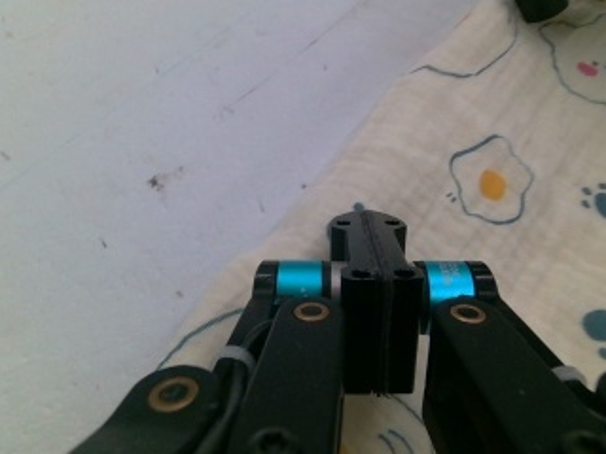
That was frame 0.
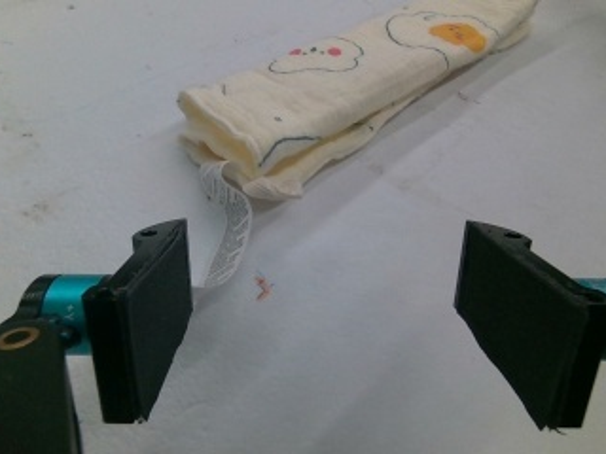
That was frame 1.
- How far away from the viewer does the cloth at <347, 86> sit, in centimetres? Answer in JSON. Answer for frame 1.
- {"result_cm": 20.6}
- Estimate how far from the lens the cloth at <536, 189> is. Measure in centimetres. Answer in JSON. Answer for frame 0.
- {"result_cm": 14.4}
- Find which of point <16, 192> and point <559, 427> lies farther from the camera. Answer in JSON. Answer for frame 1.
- {"result": "point <16, 192>"}
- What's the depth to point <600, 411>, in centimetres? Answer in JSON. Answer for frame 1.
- {"result_cm": 15.4}
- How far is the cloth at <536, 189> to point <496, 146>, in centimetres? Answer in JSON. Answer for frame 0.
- {"result_cm": 2.2}
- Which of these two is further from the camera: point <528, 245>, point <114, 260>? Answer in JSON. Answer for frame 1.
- {"result": "point <114, 260>"}
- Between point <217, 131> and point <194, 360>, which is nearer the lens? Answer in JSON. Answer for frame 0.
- {"result": "point <194, 360>"}
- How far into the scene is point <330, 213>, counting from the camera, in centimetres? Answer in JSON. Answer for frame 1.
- {"result_cm": 19.6}
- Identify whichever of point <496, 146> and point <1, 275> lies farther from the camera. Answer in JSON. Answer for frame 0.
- {"result": "point <496, 146>"}
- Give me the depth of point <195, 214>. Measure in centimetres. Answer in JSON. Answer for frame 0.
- {"result_cm": 14.1}
